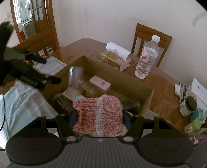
Operator: Which is farther out, the pink knitted cloth seen at (x=99, y=113) or the spot at pixel (x=111, y=37)?
Robot: the spot at pixel (x=111, y=37)
Operator: The spot at pixel (x=63, y=76) — depth?
Robot: 13in
Operator: In this image, is the spot at pixel (x=156, y=63) over 16in away from the camera? Yes or no?
Robot: yes
